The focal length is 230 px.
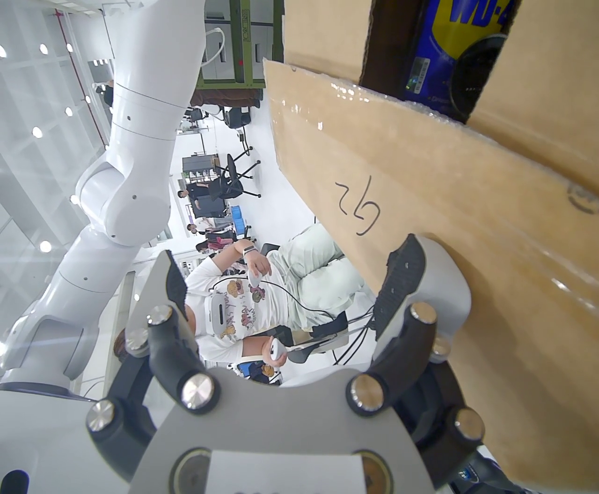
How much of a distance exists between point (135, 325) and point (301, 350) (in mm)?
995

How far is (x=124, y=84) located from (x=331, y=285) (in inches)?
29.52

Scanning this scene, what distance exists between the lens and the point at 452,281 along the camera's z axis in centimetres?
7.5

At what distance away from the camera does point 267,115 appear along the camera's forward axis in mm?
2424

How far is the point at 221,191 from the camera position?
10.921ft

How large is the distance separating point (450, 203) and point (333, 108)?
94mm

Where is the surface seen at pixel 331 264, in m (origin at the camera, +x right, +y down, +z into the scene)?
(0.157, 0.104, 0.845)

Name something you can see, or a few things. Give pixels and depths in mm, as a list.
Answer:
- blue can (449, 42): 142 mm

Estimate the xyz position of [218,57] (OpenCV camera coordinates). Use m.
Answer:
(-0.495, -1.279, 1.522)

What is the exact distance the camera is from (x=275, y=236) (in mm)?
3099

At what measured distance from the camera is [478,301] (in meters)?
0.081

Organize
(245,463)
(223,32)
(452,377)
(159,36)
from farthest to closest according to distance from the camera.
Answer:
(223,32), (159,36), (452,377), (245,463)

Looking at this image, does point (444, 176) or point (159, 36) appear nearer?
point (444, 176)

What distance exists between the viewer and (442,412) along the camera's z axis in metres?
0.061

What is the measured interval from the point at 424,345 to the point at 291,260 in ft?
2.901

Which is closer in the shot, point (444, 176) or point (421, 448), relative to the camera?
point (421, 448)

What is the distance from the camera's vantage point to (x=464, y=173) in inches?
2.89

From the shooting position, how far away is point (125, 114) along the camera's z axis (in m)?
0.265
